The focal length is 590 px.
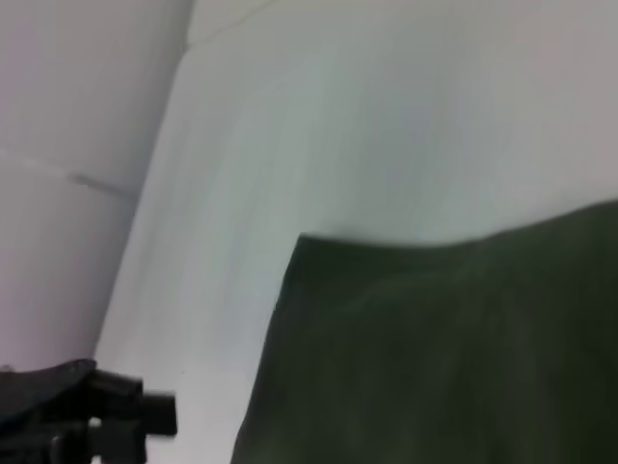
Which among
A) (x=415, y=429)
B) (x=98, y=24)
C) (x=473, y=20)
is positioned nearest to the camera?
(x=415, y=429)

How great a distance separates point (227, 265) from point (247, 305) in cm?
5.8

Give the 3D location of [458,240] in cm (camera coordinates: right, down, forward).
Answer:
(8.1, 0.5, 32.4)

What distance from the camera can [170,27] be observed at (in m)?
0.839

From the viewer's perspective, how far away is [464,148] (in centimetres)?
34.1

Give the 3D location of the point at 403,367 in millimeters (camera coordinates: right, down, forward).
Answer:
(47, 67, 295)

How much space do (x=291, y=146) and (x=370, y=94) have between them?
0.312ft

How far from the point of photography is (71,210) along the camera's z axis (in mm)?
784

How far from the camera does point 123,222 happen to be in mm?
822

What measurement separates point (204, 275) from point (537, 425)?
1.225 feet

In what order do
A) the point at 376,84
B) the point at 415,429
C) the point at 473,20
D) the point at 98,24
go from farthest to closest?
the point at 98,24 → the point at 376,84 → the point at 473,20 → the point at 415,429

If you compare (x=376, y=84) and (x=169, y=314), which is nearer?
(x=376, y=84)

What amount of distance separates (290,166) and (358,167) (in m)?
0.090

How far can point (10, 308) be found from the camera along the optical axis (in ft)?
2.427

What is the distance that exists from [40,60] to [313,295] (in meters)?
0.569

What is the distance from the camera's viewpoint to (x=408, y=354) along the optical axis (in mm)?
294

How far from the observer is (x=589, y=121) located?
0.283 metres

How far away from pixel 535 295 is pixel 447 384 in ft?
0.188

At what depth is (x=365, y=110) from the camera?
16.84 inches

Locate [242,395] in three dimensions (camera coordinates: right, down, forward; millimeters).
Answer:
(-50, 124, 451)

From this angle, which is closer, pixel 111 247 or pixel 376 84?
pixel 376 84

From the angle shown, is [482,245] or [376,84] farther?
[376,84]

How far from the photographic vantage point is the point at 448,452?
0.263 metres
